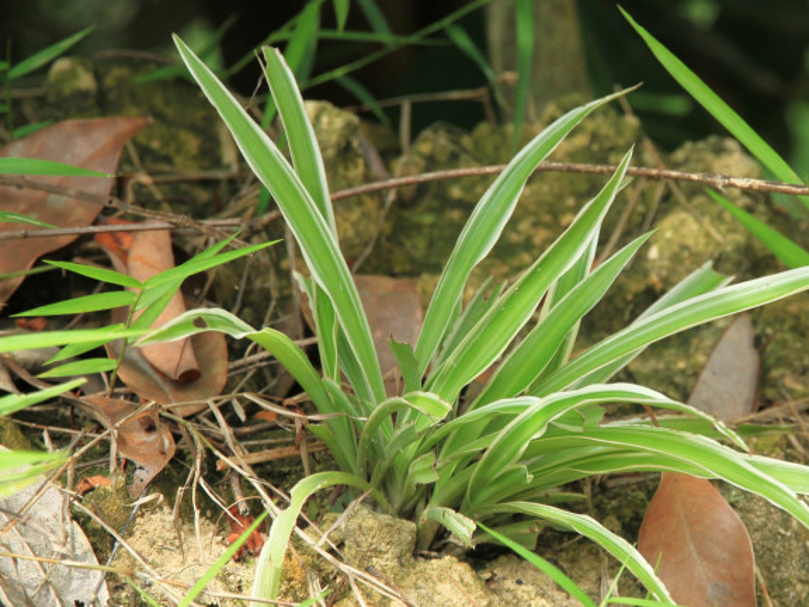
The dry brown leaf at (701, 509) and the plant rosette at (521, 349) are 3 inches apart.
